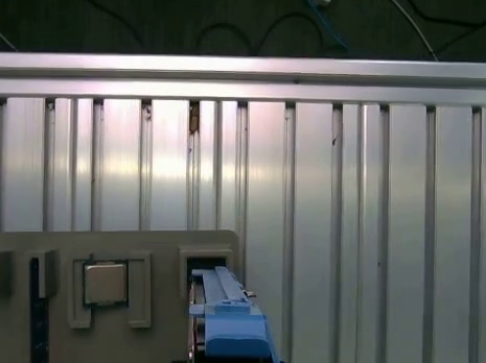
* **width of the processor chip:** 0.033 m
* **the processor chip z-depth:** 0.326 m
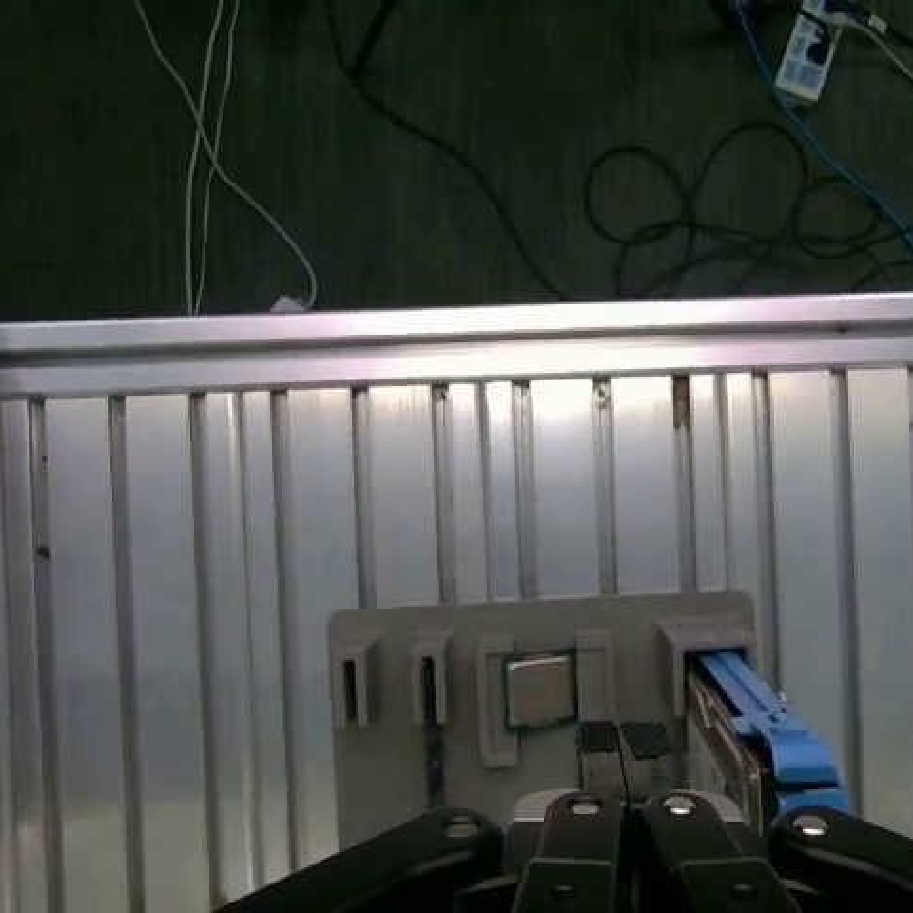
* **width of the small silver chip:** 0.032 m
* **the fixture plate z-depth:** 0.364 m
